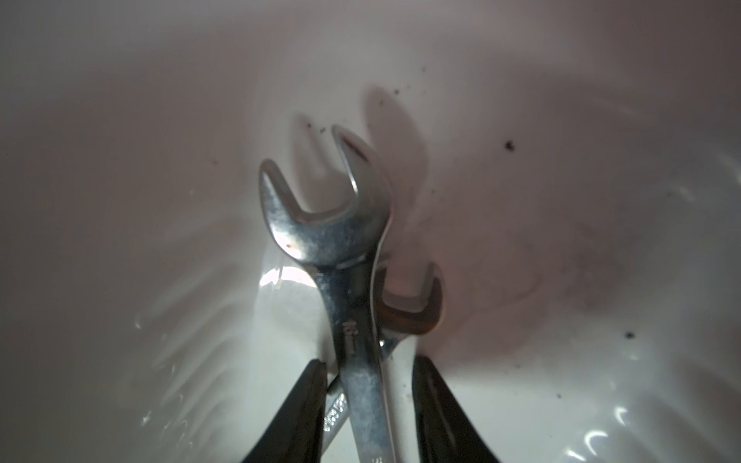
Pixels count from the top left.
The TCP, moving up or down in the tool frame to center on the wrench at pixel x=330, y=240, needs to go 5.4cm up.
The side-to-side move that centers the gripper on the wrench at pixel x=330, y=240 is 1.0cm left.
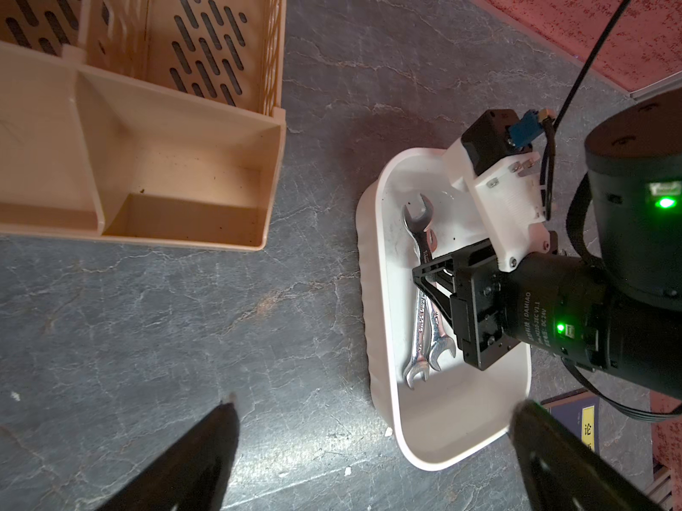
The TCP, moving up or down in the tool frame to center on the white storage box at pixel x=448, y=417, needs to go 17.7cm down.
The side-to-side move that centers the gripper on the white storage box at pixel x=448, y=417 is 7.2cm right.
